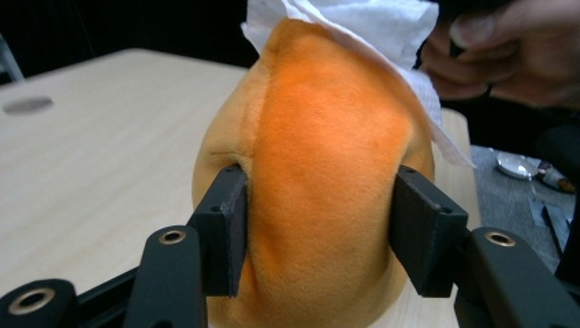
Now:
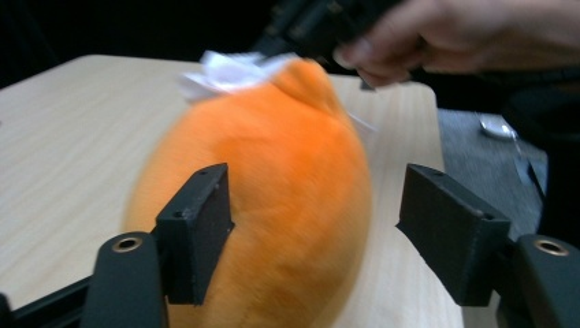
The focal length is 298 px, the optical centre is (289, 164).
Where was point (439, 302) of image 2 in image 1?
hidden
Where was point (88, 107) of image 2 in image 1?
[132, 95]
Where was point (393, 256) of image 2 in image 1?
hidden
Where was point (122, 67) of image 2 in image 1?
[164, 63]
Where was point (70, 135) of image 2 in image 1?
[115, 120]
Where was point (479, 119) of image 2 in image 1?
[496, 156]
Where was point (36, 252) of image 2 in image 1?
[84, 222]
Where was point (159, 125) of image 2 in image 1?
[200, 119]
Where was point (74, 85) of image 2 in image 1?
[119, 74]
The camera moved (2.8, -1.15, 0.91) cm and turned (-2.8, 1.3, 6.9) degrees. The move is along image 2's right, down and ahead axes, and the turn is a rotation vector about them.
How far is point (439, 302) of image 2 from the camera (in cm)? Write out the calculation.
In image 1: hidden, so can't triangulate
Estimated depth ≈ 17.6 cm
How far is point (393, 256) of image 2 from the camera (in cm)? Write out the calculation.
In image 1: hidden, so can't triangulate
Estimated depth ≈ 20.1 cm
